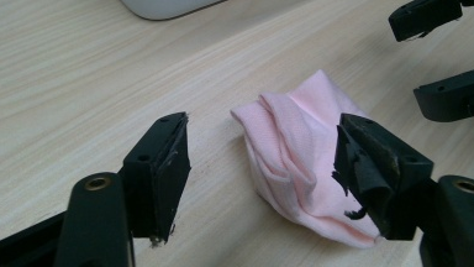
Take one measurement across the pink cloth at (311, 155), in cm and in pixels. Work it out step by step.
True size: about 9.0 cm
Opposite edges: (291, 91), (338, 240)
Size in pixels = sqrt((338 - 291)^2 + (240 - 91)^2) = 156 px
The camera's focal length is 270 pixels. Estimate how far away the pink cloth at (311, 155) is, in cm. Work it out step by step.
Depth = focal length * true size / size in pixels = 270 * 9.0 / 156 = 15.6 cm
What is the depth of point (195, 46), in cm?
21.5
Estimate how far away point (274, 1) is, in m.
0.262
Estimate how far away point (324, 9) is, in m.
0.264
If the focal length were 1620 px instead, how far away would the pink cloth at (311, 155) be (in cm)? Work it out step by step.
Depth = focal length * true size / size in pixels = 1620 * 9.0 / 156 = 93.5 cm
